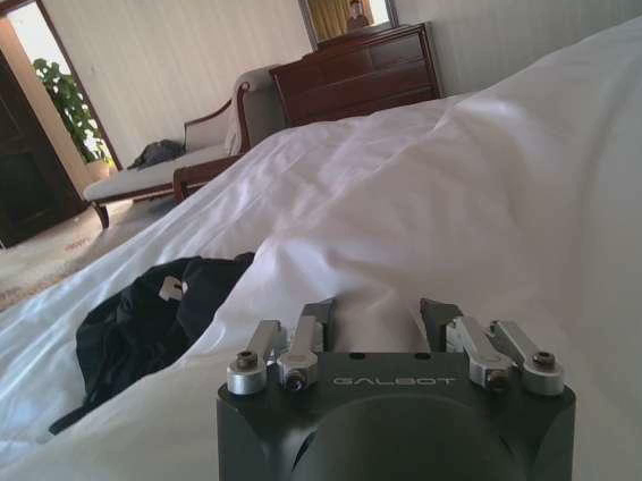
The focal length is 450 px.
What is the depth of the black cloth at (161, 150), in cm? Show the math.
True size ≈ 43.9 cm
Opposite edges: (135, 159), (182, 145)
Size in the image = √((182 - 135)² + (159 - 145)²) = 49 px
Depth = focal length × true size / size in the image = 450 × 43.9 / 49 = 403.2 cm
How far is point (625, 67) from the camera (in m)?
0.46
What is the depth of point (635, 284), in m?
0.29
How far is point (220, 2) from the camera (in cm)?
356.7
